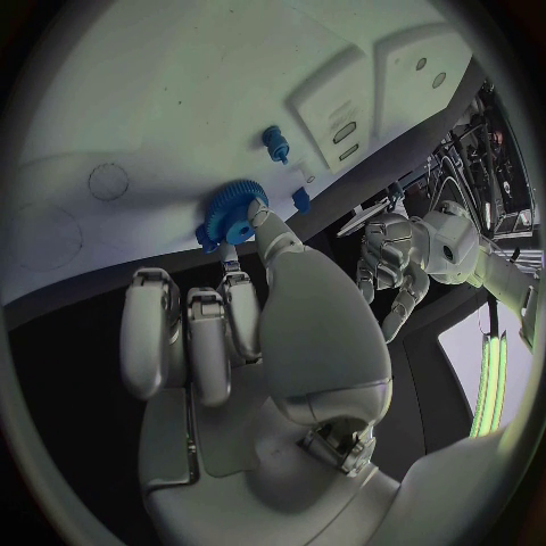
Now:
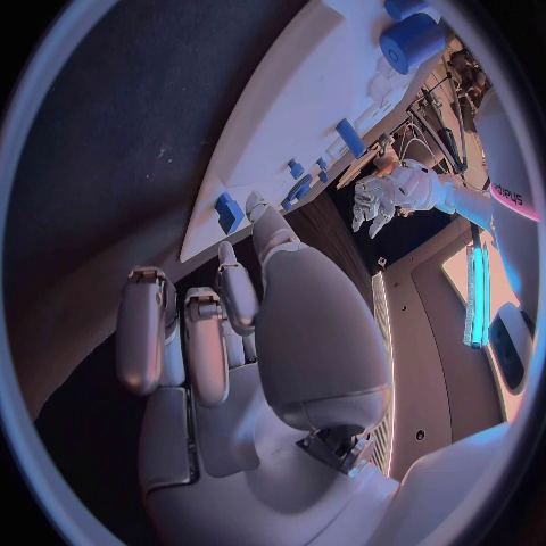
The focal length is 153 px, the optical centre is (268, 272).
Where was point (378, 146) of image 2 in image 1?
[387, 200]
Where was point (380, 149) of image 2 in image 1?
[389, 204]
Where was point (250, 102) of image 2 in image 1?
out of view
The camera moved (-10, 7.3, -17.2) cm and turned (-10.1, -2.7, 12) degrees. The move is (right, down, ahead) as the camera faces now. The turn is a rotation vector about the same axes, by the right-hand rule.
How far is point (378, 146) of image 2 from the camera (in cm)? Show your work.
Same point in image 1: (387, 200)
Lens distortion: too large to triangulate
Estimated depth: about 106.9 cm
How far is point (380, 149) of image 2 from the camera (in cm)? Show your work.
Same point in image 1: (389, 204)
Lens distortion: too large to triangulate
Estimated depth: about 106.8 cm
